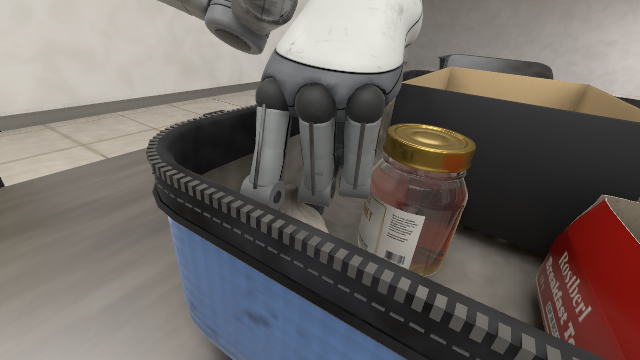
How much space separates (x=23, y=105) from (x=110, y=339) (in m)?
3.408

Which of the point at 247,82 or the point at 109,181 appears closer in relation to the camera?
the point at 109,181

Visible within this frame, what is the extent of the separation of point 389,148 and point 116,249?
0.239m

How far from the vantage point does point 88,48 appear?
2689 mm

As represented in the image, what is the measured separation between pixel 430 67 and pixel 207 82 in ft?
32.506

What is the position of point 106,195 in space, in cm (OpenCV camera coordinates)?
(-23.3, 1.7, 30.6)

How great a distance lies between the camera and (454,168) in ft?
0.562

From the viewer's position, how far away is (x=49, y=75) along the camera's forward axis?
2.516 m

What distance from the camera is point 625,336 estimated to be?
0.119 metres

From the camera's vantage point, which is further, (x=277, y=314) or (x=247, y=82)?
(x=247, y=82)

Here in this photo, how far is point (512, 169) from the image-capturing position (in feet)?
0.780

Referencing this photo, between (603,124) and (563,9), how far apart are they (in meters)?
12.375

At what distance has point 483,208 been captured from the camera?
262 mm

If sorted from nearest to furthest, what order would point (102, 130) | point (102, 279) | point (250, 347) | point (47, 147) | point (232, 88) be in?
point (250, 347) < point (102, 279) < point (47, 147) < point (102, 130) < point (232, 88)

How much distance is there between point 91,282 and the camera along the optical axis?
0.681ft

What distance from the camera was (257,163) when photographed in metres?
0.136

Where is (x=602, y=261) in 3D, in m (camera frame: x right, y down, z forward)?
(0.151, 0.044, 0.150)

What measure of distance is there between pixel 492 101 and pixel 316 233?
0.218 meters

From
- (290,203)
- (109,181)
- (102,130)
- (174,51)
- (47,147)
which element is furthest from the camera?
(174,51)

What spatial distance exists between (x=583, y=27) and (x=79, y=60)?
1244.6cm

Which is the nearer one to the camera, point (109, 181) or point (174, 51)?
point (109, 181)

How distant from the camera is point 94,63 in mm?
2765

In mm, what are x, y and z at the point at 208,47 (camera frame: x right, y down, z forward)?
(-1490, -1771, 3756)
